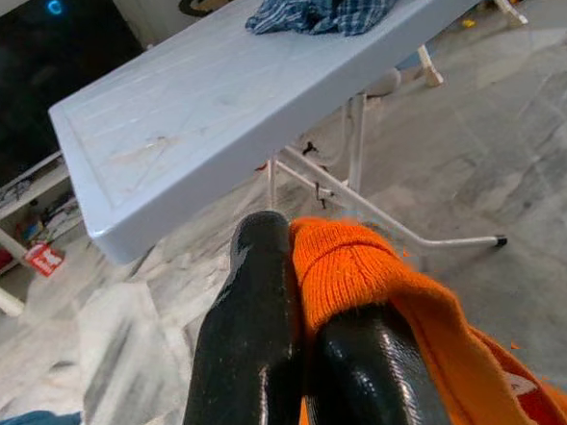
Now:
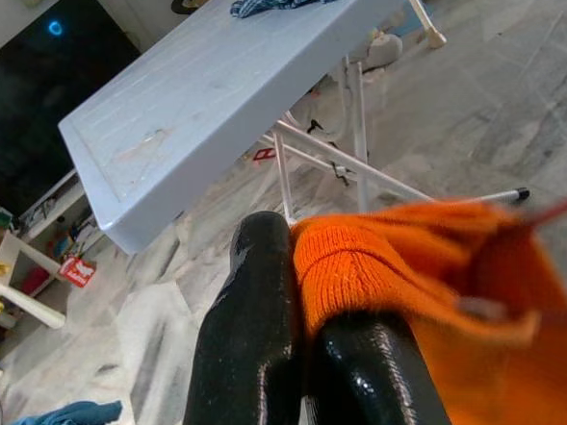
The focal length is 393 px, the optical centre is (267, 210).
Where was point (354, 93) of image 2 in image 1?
[356, 123]
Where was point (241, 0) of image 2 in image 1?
[258, 16]
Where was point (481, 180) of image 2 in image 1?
[463, 222]
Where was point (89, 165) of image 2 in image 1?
[80, 162]
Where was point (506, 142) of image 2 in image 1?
[490, 188]
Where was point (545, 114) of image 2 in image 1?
[528, 167]
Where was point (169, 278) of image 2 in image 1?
[141, 278]
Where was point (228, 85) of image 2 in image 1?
[239, 103]
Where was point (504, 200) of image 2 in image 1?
[482, 245]
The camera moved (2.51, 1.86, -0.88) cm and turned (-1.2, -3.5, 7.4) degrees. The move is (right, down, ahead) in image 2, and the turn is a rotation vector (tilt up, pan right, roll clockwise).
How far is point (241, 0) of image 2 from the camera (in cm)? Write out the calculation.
Match in image 1: (258, 16)
Lens distortion: small
With the camera's turn undone = (258, 16) rotated by (1.2, 3.5, -7.4) degrees = (256, 7)
Disparity in x = 256 - 241 = 15 px
Pixels from centre = 256 - 267 = -11 px
Depth = (focal length × move right - pixels from centre × move ahead) / disparity = (393 × 2.51 - (-11) × (-0.88)) / 15 = (986.43 - 9.68) / 15 = 976.75 / 15 = 65.1 cm
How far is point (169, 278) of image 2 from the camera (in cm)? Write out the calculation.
Match in image 1: (141, 278)
Lens distortion: small
With the camera's turn undone = (141, 278) rotated by (1.2, 3.5, -7.4) degrees = (176, 282)
Disparity in x = 176 - 169 = 7 px, too small to triangulate
Estimated depth ≈ 152.1 cm
